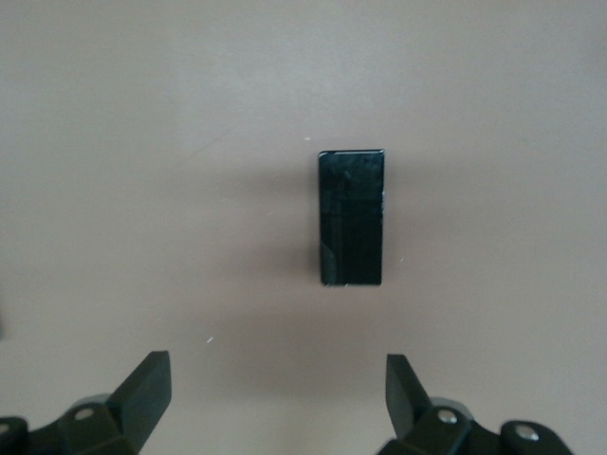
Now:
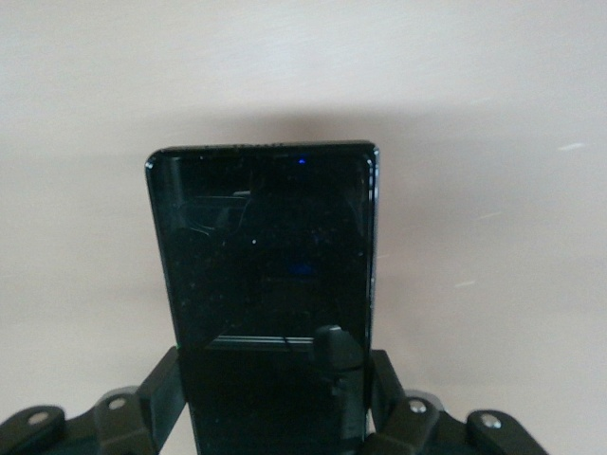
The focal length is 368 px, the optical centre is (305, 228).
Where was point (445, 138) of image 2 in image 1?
[243, 137]
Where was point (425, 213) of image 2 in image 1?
[240, 176]
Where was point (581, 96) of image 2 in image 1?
[303, 115]
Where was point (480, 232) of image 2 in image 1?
[270, 185]
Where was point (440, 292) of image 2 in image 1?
[256, 219]
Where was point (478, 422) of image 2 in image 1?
on the gripper
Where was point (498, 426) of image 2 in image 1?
on the gripper
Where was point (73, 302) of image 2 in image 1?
[56, 235]
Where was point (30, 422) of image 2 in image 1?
on the gripper
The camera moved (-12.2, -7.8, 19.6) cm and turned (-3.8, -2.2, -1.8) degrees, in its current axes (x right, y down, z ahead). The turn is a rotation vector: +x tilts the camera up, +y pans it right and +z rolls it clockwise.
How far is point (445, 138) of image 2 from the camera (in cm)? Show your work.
In image 1: (243, 137)
Lens distortion: small
Corrected for the turn = (243, 137) rotated by (3.8, 2.2, 1.8) degrees = (260, 110)
Shift in x = 260 - 445 = -185 px
Pixels from centre = 260 - 305 = -45 px
Depth = (focal length × move right - pixels from centre × move ahead) / shift = (368 × (-12.2) - (-45) × 19.6) / (-185) = (-4489.6 - (-882)) / (-185) = -3607.6 / (-185) = 19.5 cm
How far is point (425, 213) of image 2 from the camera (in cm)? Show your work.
In image 1: (240, 176)
Lens distortion: small
Corrected for the turn = (240, 176) rotated by (3.8, 2.2, 1.8) degrees = (256, 149)
Shift in x = 256 - 425 = -169 px
Pixels from centre = 256 - 305 = -49 px
Depth = (focal length × move right - pixels from centre × move ahead) / shift = (368 × (-12.2) - (-49) × 19.6) / (-169) = (-4489.6 - (-960.4)) / (-169) = -3529.2 / (-169) = 20.9 cm
